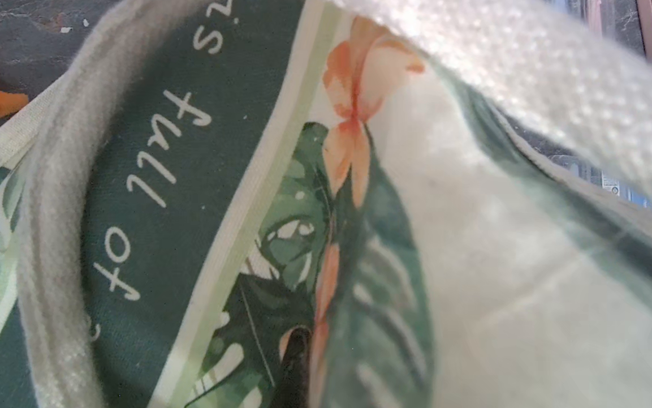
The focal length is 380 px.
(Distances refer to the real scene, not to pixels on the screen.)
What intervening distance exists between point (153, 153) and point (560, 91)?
0.10 meters

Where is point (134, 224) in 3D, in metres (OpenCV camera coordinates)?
(-0.060, 0.005, 0.119)

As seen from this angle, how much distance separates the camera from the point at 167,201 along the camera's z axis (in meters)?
0.12

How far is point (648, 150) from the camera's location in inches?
2.10

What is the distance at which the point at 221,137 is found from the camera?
107mm

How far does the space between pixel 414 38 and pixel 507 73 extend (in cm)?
1.4

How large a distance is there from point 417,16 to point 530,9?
0.64 inches

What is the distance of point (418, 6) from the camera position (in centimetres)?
5.4

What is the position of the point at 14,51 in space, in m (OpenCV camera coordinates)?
(-0.219, -0.100, 0.247)

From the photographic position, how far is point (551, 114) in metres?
0.06

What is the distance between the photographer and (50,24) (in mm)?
251

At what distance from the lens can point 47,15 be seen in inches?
9.84

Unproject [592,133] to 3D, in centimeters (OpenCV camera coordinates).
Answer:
(3.8, -1.0, 5.5)

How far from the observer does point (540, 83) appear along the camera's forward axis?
0.05 m

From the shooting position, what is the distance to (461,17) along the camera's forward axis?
5.3 cm
